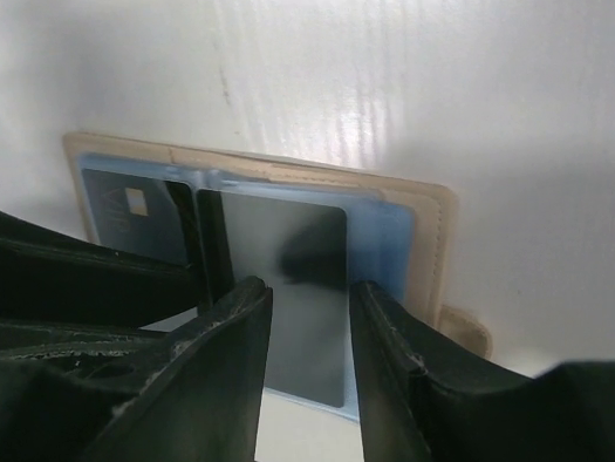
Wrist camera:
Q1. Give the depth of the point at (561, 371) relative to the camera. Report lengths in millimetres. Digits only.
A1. 33

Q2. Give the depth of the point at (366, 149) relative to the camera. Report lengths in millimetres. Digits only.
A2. 136

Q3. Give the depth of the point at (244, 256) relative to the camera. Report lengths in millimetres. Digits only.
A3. 166

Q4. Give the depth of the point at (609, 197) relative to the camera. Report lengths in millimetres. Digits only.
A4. 112

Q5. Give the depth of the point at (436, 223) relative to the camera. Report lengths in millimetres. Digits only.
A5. 135

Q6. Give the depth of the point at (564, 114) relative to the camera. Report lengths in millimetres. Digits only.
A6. 108

